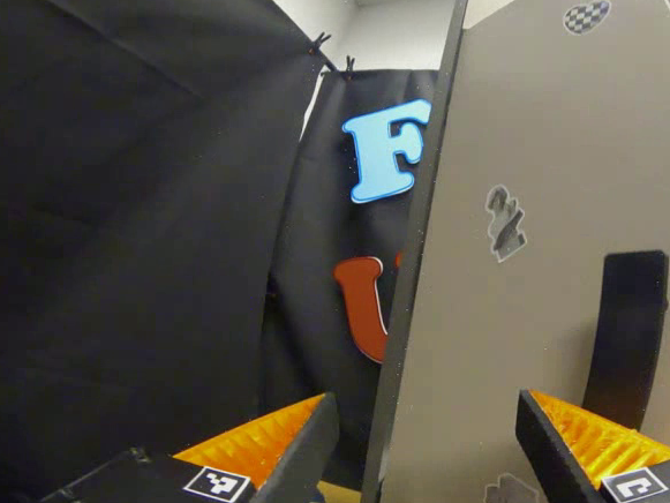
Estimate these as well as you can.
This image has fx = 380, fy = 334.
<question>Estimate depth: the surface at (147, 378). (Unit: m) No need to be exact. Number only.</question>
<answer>0.62</answer>
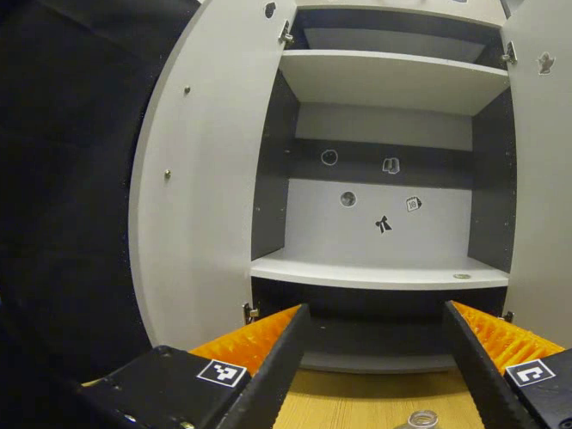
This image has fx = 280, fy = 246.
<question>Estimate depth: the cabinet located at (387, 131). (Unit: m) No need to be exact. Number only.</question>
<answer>0.64</answer>
